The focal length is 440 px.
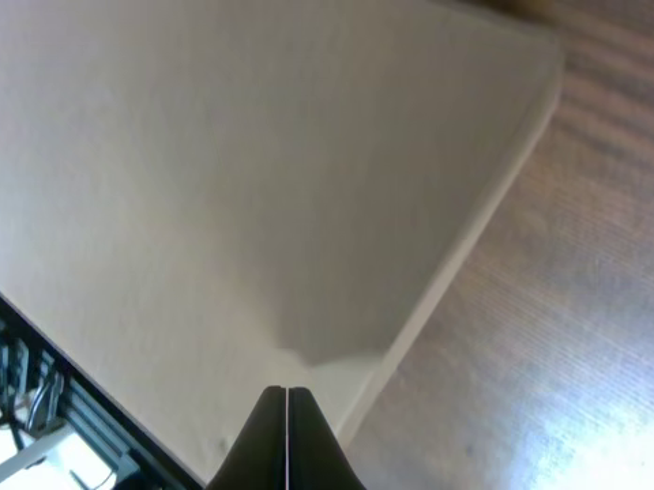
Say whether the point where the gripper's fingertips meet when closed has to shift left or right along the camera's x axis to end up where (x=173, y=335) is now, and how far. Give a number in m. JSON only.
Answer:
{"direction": "left", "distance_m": 0.038}

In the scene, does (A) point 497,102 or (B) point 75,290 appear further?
(B) point 75,290

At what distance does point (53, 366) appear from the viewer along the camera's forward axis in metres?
0.36

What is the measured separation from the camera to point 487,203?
0.10m

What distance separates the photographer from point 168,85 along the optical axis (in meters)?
0.12

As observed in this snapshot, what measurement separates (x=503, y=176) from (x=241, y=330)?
76 mm

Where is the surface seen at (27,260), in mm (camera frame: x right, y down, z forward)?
(-105, 6, 146)

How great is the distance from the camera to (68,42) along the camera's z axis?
12.9 centimetres

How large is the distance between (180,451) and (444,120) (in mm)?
121

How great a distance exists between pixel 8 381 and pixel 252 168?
0.41m

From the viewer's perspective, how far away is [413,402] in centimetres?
23.9

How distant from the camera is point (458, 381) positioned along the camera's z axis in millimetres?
225

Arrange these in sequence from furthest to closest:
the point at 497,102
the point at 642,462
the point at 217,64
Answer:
1. the point at 642,462
2. the point at 217,64
3. the point at 497,102

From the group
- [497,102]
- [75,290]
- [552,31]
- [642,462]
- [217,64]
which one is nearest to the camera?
[497,102]

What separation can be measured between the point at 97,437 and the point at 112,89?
1.130 ft

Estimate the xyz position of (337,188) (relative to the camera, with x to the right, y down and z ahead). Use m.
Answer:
(0.002, -0.014, 0.109)

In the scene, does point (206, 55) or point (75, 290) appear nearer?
point (206, 55)

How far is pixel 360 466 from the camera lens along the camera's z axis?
0.871 feet

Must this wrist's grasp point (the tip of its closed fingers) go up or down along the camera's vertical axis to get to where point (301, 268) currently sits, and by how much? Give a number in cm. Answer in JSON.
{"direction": "up", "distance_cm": 2.8}

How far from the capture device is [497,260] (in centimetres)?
20.3

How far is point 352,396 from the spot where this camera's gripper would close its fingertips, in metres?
0.03

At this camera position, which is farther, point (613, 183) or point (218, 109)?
point (613, 183)

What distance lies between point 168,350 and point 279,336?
0.125ft

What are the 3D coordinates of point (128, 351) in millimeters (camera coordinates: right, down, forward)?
(-63, 34, 136)

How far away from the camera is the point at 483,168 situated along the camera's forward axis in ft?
0.32

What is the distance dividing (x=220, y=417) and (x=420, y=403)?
0.14 metres

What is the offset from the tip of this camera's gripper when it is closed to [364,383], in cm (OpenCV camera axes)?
(1.8, 0.1, 1.9)
